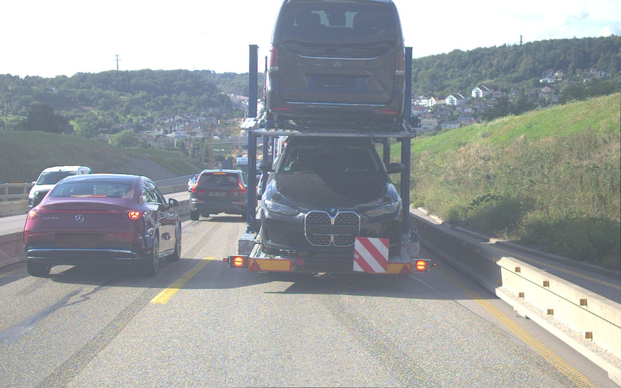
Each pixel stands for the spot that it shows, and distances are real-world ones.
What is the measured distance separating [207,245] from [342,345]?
1334cm

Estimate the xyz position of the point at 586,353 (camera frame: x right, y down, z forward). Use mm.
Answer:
(2257, 1315, 8988)

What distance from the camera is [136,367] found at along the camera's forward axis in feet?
28.1

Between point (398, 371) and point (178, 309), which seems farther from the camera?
point (178, 309)

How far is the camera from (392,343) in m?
10.0

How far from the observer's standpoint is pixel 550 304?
430 inches

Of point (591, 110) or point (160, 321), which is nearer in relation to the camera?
point (160, 321)

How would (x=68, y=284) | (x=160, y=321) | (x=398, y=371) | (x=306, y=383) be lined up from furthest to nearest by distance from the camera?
(x=68, y=284), (x=160, y=321), (x=398, y=371), (x=306, y=383)

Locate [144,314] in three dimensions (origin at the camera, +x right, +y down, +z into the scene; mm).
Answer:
(-1756, 1322, 11830)

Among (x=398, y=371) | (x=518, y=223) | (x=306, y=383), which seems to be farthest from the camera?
(x=518, y=223)

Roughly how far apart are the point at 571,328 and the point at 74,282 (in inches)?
297

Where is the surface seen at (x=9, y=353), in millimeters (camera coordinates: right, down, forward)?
(-2519, 1364, 9333)

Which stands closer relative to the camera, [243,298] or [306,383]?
[306,383]

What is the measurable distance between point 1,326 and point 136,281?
4567mm

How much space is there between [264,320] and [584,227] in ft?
33.4

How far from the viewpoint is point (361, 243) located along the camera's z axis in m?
13.1

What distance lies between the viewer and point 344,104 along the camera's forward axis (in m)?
14.2

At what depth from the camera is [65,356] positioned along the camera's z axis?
358 inches

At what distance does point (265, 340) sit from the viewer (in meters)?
10.0

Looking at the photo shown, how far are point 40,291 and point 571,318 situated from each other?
22.7ft

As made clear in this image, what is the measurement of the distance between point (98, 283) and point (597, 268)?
300 inches

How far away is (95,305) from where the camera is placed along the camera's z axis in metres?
12.5

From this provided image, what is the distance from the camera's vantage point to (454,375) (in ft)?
27.4
